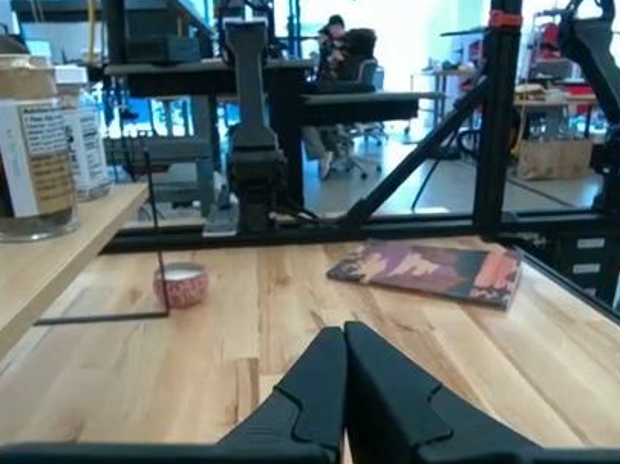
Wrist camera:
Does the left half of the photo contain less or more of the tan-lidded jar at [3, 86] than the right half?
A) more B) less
A)
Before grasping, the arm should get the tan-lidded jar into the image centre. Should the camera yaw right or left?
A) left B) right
A)
